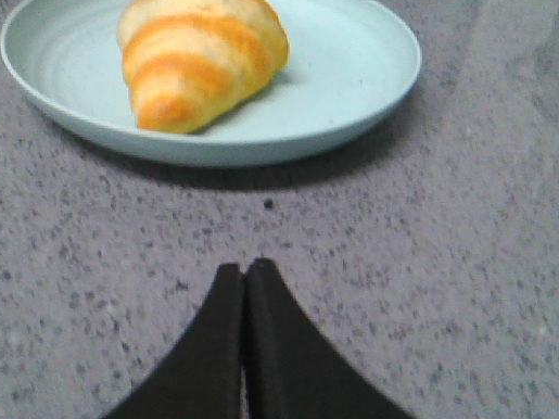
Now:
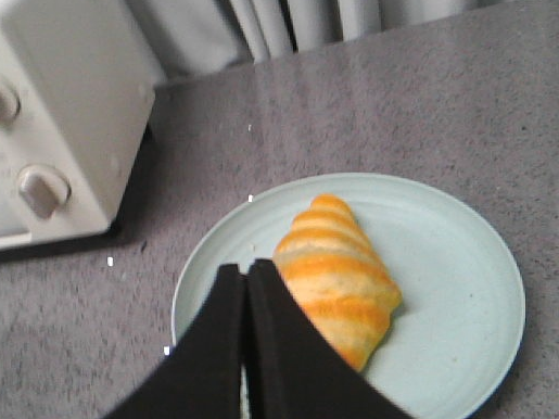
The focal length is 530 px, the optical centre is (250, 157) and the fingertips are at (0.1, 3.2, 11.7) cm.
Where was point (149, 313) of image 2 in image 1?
out of view
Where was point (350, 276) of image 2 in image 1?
out of view
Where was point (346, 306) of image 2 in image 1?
[227, 27]
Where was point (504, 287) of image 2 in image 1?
[398, 70]
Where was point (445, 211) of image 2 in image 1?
[353, 12]
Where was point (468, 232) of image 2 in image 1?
[372, 31]
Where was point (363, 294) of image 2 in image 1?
[248, 22]
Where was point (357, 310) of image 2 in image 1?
[238, 35]
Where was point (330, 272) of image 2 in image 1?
out of view
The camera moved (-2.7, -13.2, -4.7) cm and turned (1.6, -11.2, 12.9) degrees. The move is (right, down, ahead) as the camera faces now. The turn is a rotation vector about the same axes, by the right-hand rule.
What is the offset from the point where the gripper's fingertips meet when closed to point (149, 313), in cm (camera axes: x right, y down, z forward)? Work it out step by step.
Match in image 1: out of view, so can't triangulate
Estimated depth ≈ 36.7 cm
Right of the camera = (x - centre x) · depth / focal length = (149 - 250) · 36.7 / 530 = -7.0 cm
Down from the camera = (y - centre y) · depth / focal length = (313 - 157) · 36.7 / 530 = 10.8 cm
Offset = (right, down, depth) - fingertips = (-7.0, 10.8, 36.7) - (0.1, 3.2, 11.7) = (-7.1, 7.6, 25.0) cm
Between the fingers? no
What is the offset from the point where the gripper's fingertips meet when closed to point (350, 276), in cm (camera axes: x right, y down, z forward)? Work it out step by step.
Match in image 1: out of view, so can't triangulate
Estimated depth ≈ 29.1 cm
Right of the camera = (x - centre x) · depth / focal length = (350 - 250) · 29.1 / 530 = 5.5 cm
Down from the camera = (y - centre y) · depth / focal length = (276 - 157) · 29.1 / 530 = 6.5 cm
Offset = (right, down, depth) - fingertips = (5.5, 6.5, 29.1) - (0.1, 3.2, 11.7) = (5.4, 3.3, 17.4) cm
Between the fingers? no
